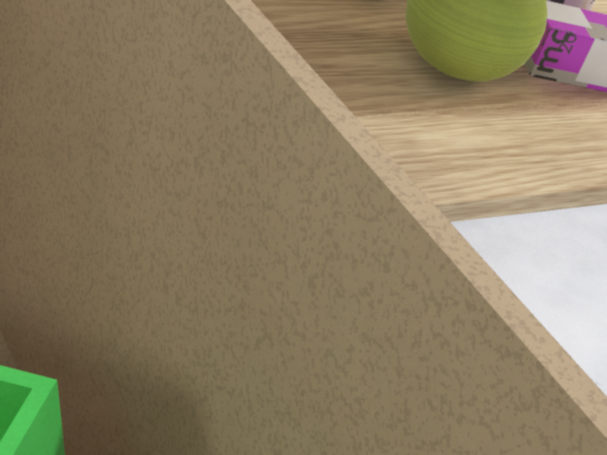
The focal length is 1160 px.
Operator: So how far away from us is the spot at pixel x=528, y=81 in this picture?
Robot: 62.5 centimetres
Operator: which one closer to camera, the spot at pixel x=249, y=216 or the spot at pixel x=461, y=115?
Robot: the spot at pixel x=249, y=216
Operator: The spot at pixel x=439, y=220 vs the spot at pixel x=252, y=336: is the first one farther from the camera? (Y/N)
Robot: N
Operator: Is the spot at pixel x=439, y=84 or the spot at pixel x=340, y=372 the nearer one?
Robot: the spot at pixel x=340, y=372
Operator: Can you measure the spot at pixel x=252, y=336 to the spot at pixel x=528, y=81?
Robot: 41.9 centimetres
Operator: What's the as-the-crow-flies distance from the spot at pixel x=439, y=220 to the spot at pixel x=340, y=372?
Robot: 3.9 centimetres
